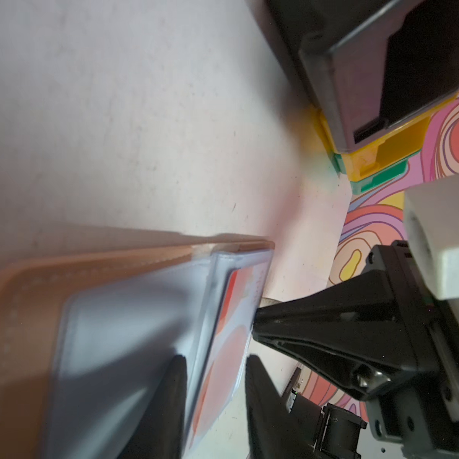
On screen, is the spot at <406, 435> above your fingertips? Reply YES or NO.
NO
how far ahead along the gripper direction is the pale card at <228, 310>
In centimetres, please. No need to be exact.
approximately 3 centimetres
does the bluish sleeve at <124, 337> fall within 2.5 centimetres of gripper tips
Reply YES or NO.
NO
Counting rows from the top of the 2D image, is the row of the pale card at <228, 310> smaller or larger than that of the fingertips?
smaller
